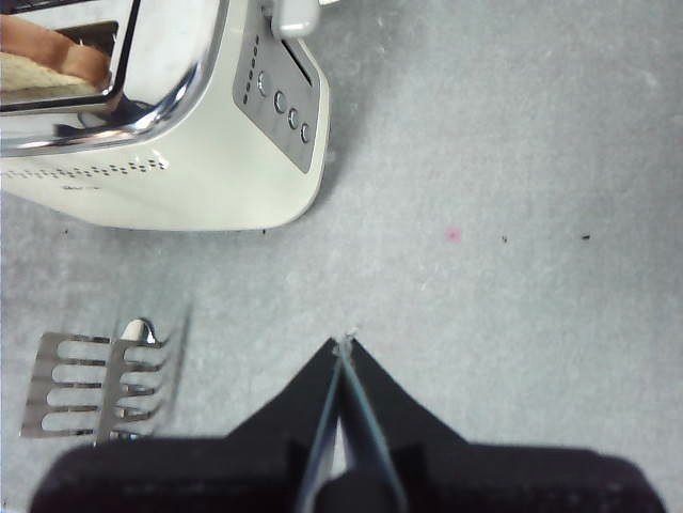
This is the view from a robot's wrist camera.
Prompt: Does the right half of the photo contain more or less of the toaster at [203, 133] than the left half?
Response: less

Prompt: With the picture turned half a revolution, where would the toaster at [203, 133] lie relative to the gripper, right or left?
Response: right

